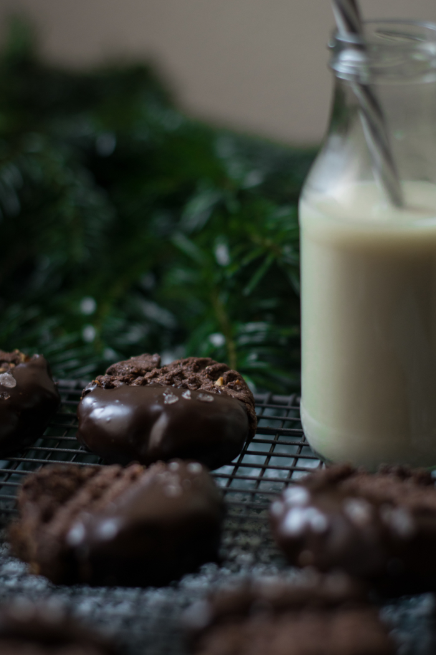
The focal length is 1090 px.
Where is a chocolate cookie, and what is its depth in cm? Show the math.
Location: (118, 523)
Opposite edges: (10, 531), (222, 518)
Size in pixels = √((222 − 10)² + (531 − 518)²) = 212 px
True size ≈ 6.2 cm
Depth = focal length × true size / size in pixels = 1090 × 6.2 / 212 = 31.9 cm
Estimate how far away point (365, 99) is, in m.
0.35
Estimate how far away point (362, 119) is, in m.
0.36
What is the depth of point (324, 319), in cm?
38.4
